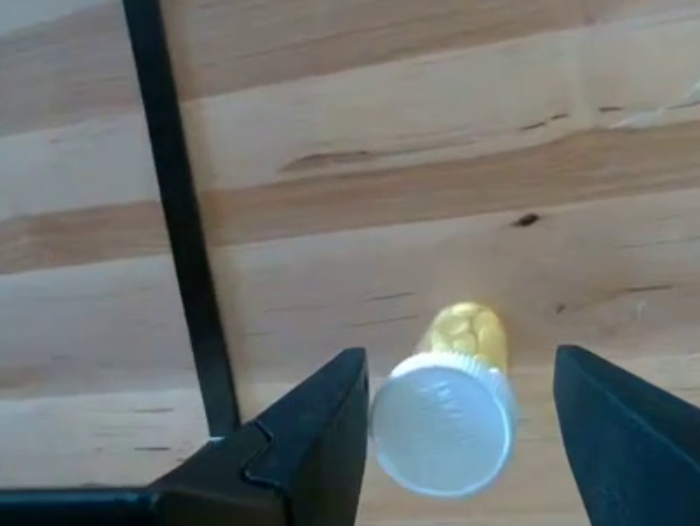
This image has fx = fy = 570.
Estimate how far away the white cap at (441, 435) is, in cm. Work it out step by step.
Actual size ≈ 2.7 cm
Edge pixels: (433, 494), (453, 355)
Apparent size = √((453 − 433)² + (494 − 355)²) = 140 px
Distance from the camera = focal length × actual size / apparent size = 570 × 2.7 / 140 = 11.0 cm
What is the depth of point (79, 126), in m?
0.179
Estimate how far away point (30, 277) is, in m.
0.191
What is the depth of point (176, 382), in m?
0.186
